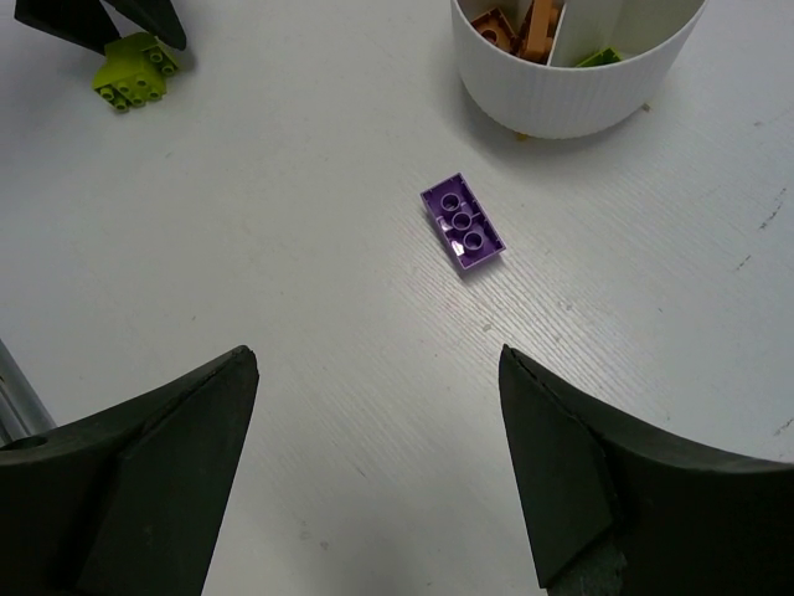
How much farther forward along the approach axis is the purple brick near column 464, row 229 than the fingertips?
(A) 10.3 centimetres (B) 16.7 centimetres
B
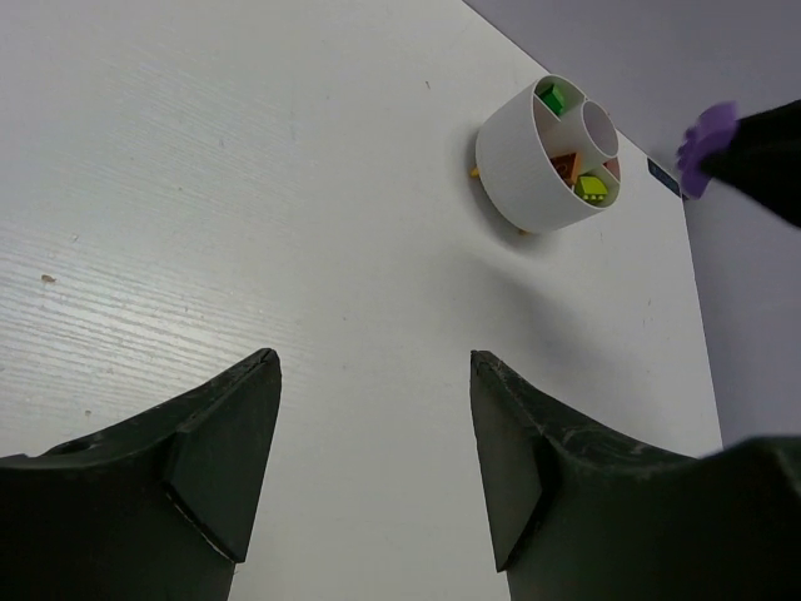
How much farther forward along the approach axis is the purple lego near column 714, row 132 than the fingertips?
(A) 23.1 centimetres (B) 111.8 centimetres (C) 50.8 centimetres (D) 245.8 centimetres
A
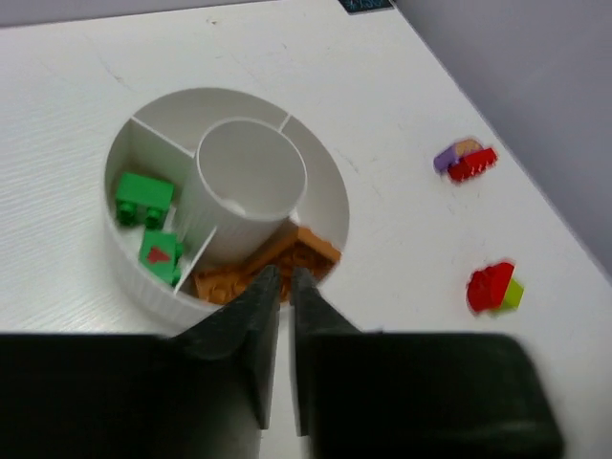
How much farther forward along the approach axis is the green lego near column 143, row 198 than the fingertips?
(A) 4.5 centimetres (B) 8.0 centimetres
B
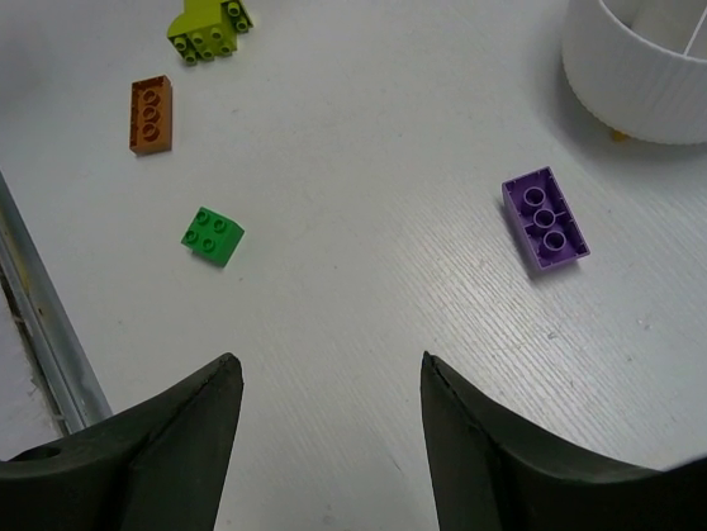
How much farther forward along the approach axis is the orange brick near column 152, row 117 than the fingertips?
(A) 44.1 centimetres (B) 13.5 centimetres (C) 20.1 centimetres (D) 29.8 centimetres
D
